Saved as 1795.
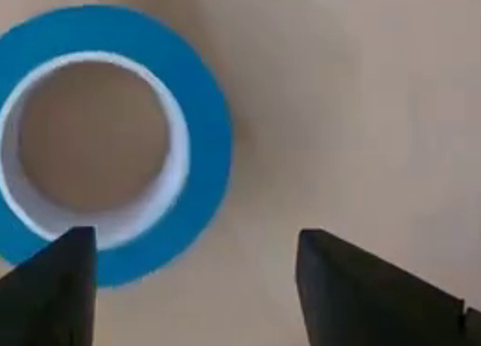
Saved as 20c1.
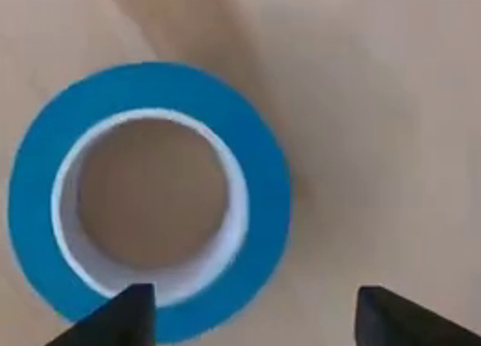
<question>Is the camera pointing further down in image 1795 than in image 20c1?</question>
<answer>yes</answer>
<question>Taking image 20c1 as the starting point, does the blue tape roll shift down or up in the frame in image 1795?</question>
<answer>up</answer>
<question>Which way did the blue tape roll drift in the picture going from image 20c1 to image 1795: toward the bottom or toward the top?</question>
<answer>toward the top</answer>
